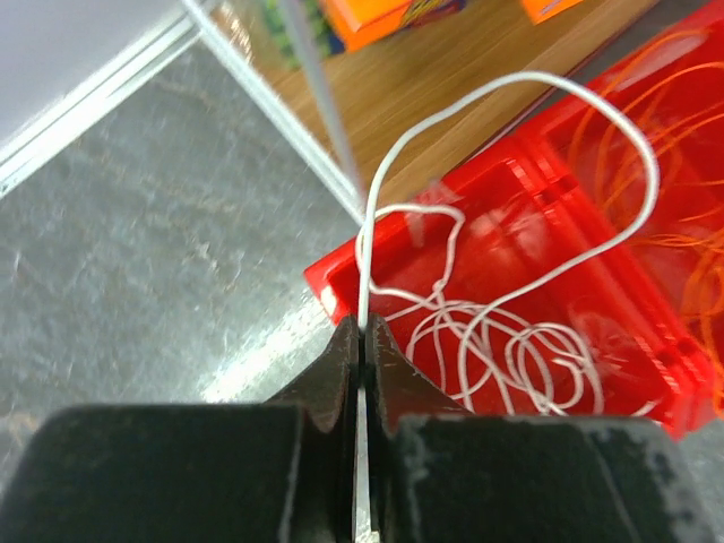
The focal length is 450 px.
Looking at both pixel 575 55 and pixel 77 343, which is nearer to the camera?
pixel 575 55

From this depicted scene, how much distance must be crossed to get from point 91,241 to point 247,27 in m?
0.178

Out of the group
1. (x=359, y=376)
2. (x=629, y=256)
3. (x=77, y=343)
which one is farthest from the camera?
(x=77, y=343)

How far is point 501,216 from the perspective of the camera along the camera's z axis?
0.261 metres

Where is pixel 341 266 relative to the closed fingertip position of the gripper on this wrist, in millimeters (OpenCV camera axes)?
(-11, -22, 59)

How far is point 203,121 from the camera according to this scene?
0.307 metres

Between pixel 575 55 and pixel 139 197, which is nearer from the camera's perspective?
pixel 575 55

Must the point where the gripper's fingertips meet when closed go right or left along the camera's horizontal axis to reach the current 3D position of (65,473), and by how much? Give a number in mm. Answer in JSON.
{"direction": "left", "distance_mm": 19}

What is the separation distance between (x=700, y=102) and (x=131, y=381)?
0.378m

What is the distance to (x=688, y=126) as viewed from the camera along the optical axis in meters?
0.250

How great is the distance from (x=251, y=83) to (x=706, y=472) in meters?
0.375

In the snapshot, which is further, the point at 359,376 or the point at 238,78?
the point at 238,78

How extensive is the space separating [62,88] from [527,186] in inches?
12.91

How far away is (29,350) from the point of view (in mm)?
301

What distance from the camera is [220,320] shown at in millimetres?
292

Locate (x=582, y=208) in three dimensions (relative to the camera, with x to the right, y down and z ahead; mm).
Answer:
(97, -29, 201)

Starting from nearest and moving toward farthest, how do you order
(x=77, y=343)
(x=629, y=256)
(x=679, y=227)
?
(x=629, y=256) → (x=679, y=227) → (x=77, y=343)

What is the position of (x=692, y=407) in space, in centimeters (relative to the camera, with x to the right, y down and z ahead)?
(15.0, 6.3, 20.3)

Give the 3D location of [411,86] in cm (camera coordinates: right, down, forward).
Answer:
(2.7, -11.9, 28.2)

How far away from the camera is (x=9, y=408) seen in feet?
0.979

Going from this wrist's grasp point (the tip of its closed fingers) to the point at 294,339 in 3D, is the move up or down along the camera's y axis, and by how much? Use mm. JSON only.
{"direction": "down", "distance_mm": 24}

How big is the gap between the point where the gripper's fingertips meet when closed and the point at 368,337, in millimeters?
23

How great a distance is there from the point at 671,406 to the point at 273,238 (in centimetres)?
23.8

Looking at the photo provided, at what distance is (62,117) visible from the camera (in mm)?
316

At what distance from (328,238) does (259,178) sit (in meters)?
0.063

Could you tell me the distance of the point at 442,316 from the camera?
0.886 feet

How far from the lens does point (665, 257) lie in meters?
0.267
